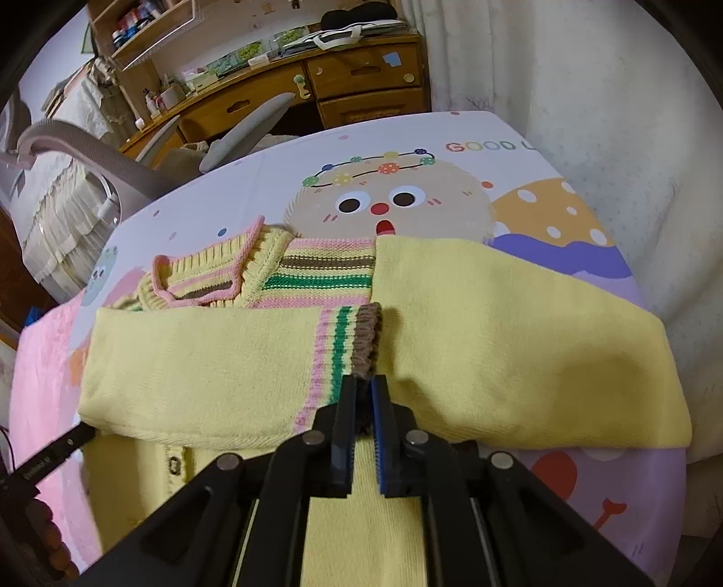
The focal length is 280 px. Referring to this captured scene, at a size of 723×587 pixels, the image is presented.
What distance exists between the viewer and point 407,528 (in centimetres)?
10.0

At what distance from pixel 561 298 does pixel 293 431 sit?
17.3 cm

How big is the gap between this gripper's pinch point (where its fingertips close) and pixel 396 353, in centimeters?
2.4

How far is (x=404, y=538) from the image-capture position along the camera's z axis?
0.098 m

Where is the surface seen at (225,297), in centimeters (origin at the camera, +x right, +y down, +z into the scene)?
(-10.1, -1.0, 18.5)

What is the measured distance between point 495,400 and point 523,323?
0.154ft

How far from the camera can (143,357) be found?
0.526 ft

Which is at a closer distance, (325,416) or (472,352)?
(325,416)

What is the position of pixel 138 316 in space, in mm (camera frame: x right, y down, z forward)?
(-197, 5, 185)

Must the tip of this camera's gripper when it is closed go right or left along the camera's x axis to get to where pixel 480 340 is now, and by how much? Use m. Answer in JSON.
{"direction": "right", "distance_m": 0.059}

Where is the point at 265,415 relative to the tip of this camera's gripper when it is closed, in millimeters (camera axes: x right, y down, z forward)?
(-53, 19, 3)

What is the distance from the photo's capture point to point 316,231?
21.1 centimetres

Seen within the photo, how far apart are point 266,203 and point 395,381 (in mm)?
213

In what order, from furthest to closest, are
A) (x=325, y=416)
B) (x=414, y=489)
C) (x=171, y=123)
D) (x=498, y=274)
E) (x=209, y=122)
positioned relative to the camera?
1. (x=209, y=122)
2. (x=171, y=123)
3. (x=498, y=274)
4. (x=325, y=416)
5. (x=414, y=489)

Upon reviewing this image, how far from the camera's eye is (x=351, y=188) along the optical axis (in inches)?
9.12

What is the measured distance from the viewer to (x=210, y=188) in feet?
0.974

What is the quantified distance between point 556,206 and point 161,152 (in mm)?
1194

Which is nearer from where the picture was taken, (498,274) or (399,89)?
(498,274)

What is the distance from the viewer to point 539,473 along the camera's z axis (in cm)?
10.5

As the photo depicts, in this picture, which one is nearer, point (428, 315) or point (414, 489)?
point (414, 489)

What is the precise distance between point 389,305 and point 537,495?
0.121 meters

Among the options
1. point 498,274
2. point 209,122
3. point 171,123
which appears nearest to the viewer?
point 498,274

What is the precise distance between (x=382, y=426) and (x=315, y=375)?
63mm

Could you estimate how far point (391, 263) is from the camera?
0.167 meters

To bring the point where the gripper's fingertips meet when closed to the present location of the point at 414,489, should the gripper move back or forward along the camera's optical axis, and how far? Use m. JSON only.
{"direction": "back", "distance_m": 0.065}

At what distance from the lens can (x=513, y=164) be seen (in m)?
0.218

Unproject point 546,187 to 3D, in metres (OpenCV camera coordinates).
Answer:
(0.172, -0.115, 0.196)
